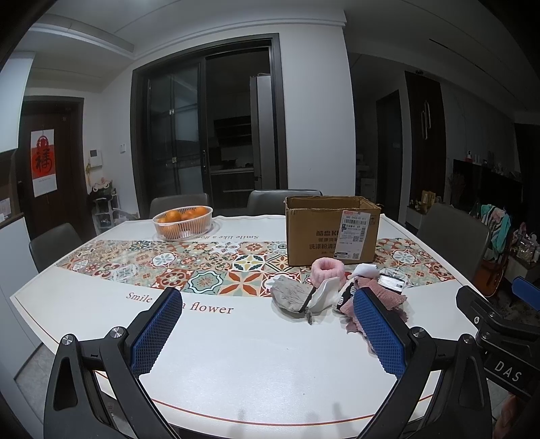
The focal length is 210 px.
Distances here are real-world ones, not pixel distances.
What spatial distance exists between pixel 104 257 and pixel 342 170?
1698 millimetres

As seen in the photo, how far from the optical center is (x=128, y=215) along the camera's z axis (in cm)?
184.3

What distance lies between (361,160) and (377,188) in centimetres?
66.1

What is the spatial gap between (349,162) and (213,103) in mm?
2996

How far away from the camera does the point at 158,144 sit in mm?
1767

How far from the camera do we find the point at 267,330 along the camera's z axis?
322mm

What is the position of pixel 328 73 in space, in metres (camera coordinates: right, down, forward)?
(0.508, -1.306, 1.314)

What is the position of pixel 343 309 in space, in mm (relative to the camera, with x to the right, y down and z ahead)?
(125, 131, 308)

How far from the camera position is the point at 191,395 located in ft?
0.65

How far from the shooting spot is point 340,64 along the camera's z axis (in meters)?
1.27

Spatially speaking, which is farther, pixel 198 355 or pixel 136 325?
pixel 198 355

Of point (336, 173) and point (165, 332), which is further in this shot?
point (336, 173)

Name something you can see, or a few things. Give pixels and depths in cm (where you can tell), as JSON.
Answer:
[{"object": "dusty pink towel", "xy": [388, 295], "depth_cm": 29.3}, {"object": "table", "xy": [236, 355], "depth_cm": 27.2}, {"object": "white cloth", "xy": [325, 290], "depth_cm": 35.6}, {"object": "grey fringed cloth", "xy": [291, 295], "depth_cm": 36.3}, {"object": "fluffy pink band", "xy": [325, 271]}, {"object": "open cardboard box", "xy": [332, 230], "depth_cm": 47.0}]

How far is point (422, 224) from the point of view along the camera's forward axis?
670mm

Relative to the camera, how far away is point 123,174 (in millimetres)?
1780

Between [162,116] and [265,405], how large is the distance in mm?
2256

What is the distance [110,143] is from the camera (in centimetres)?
166.1

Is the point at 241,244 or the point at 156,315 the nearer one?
the point at 156,315
